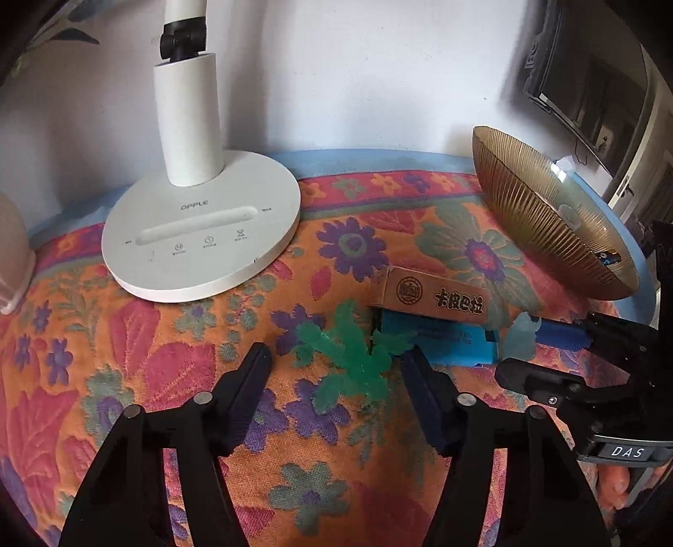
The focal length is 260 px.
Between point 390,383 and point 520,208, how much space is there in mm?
164

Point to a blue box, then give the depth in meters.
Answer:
(442, 341), 0.126 meters

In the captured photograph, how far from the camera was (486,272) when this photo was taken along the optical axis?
0.592ft

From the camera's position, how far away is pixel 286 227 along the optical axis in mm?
156

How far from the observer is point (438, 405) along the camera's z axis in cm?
7.2

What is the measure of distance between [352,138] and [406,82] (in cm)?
10.4

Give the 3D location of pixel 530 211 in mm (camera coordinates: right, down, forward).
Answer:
(148, -53, 148)

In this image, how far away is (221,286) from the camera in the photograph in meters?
0.131

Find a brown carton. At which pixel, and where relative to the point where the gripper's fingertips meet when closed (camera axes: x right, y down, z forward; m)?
[438,295], offset (0.047, -0.029, -0.020)

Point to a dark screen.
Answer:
(589,84)

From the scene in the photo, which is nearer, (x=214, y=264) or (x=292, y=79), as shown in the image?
(x=214, y=264)

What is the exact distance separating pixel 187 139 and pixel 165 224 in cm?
6.3

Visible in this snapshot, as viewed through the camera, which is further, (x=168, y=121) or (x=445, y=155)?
(x=445, y=155)

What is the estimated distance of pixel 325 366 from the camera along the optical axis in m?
0.121

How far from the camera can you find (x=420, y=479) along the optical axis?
0.091m

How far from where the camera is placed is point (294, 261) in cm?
15.8

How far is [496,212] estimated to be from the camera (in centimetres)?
20.5

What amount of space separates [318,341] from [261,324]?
3.1 centimetres

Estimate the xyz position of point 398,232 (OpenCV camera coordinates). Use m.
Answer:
(0.050, -0.038, 0.191)

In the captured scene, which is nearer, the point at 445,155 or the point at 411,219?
the point at 411,219
